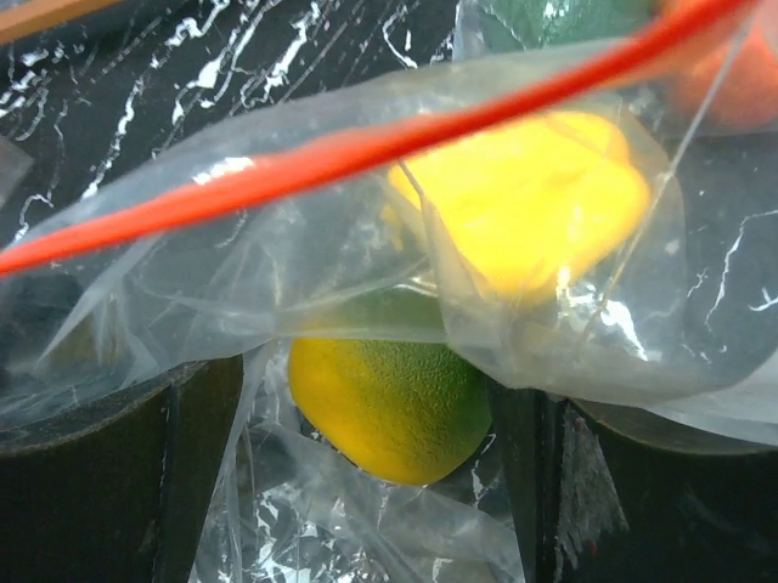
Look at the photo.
**Would shifting the orange zip strip at x=687, y=33 a little to the left in the picture bring it closer to the pepper at x=536, y=197 there?
(A) yes
(B) no**
A

**In a swap of the orange zip strip at x=687, y=33 and the pepper at x=536, y=197, is the pepper at x=536, y=197's trip across the image toward the left or right?
(A) left
(B) right**
B

